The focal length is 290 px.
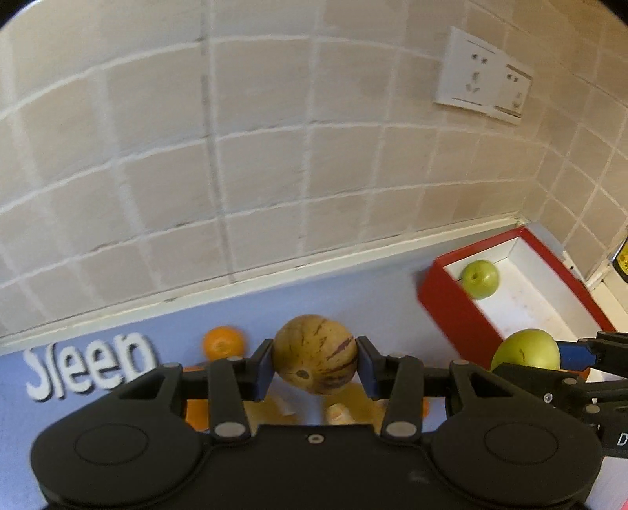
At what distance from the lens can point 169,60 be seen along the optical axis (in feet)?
0.442

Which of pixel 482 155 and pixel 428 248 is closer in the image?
pixel 482 155

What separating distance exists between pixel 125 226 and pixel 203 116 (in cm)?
11.2

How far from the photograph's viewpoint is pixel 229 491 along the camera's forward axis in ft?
0.134

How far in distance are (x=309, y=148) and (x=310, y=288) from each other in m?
0.152

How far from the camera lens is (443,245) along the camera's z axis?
39.0cm

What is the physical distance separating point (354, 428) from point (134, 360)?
10.41 inches

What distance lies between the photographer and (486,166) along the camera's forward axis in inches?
13.04

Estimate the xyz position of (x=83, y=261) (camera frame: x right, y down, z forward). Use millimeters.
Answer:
(-209, -11, 206)

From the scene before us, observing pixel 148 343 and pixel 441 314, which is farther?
pixel 441 314

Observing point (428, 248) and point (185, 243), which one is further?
point (428, 248)

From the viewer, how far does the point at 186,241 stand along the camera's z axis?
0.246m

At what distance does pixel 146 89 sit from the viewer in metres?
0.142

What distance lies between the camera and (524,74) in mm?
224

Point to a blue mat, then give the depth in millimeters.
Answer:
[353, 298], 321 millimeters

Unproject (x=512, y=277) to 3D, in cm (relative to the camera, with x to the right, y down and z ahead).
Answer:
(31.0, 0.6, 38.0)

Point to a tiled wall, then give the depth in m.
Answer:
[274, 157], 0.223 m

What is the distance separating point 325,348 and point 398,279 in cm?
23.9

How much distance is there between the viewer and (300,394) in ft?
0.826
